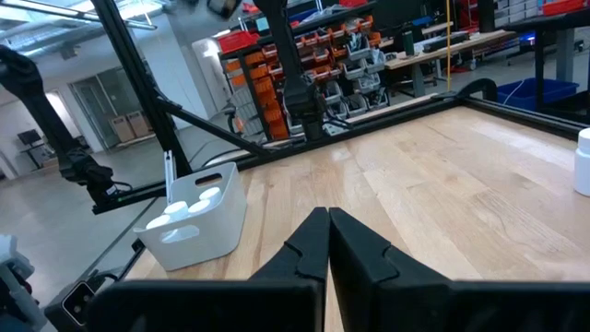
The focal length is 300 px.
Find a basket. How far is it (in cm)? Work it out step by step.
Position in the image: (236, 41)
Endpoints: (220, 46), (256, 34)
Apparent span = sqrt((256 - 220)^2 + (46 - 34)^2) = 38 px
Actual span: about 33.1 cm
Distance from the camera = focal length * actual span / apparent span = 300 * 33.1 / 38 = 261.3 cm
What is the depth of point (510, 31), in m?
2.17
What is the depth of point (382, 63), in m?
2.52
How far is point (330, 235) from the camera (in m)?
0.08
